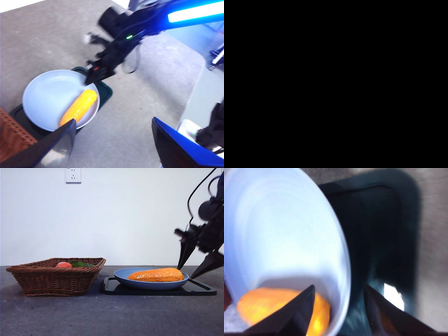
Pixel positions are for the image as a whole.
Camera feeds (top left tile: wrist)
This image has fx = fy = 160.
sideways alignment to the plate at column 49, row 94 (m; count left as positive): 0.196
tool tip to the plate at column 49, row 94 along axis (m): 0.331
